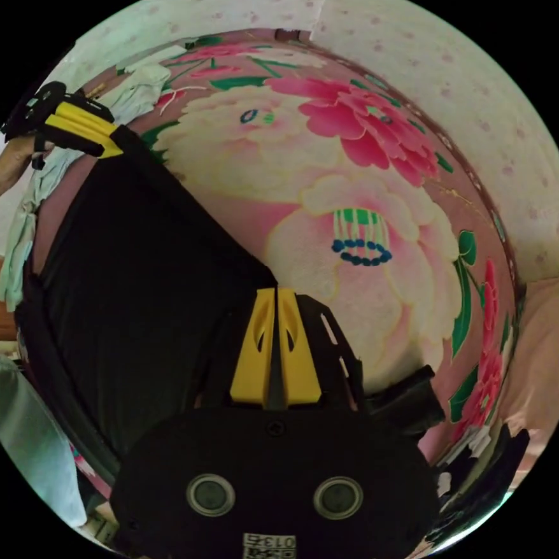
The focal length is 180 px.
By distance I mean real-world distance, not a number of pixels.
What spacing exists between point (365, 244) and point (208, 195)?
207 mm

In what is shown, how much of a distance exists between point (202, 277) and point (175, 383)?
109 millimetres

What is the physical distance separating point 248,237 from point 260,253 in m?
0.022

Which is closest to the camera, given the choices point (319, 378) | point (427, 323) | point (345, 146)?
point (319, 378)

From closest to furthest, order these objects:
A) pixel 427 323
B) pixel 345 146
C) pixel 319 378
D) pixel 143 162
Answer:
pixel 319 378
pixel 143 162
pixel 427 323
pixel 345 146

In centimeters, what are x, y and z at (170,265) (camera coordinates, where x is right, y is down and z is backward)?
(-10.9, -1.5, -15.9)

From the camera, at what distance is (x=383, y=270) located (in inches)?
8.47

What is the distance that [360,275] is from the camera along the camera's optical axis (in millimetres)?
207

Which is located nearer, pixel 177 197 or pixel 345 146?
pixel 177 197

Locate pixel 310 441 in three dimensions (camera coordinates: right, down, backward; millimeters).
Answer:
(9, 46, -38)

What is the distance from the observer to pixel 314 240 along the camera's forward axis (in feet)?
0.674

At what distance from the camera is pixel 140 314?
0.467 feet

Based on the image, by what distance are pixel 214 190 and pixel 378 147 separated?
0.344 metres

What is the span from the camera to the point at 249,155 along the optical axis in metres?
0.218

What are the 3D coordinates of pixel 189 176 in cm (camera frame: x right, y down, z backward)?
(-11.7, -13.8, -19.6)

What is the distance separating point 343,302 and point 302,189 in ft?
0.498

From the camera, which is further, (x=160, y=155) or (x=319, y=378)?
(x=160, y=155)

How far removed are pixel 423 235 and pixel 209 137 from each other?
38.8cm

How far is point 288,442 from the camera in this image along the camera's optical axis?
37 mm

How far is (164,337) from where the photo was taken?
14.4cm

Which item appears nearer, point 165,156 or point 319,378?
point 319,378

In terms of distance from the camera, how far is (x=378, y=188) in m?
0.249

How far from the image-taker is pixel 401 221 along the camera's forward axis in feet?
0.795
